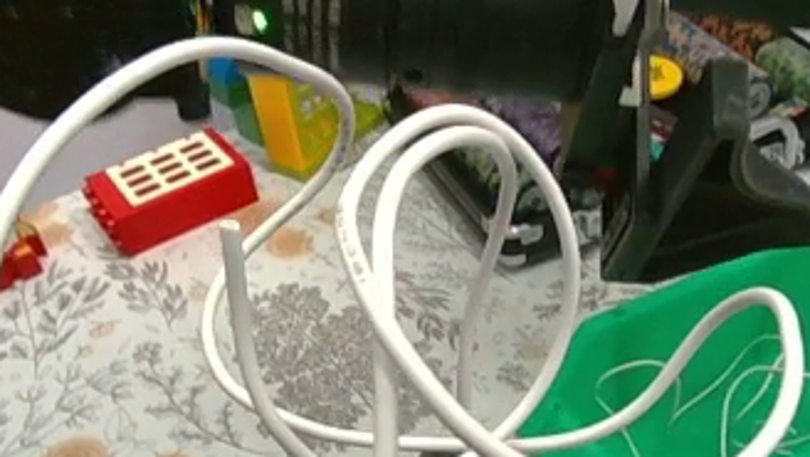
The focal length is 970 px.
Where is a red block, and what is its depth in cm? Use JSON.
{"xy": [183, 184], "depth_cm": 63.7}
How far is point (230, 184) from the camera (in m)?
0.653
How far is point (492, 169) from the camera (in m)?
0.605
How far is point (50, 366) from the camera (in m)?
0.567
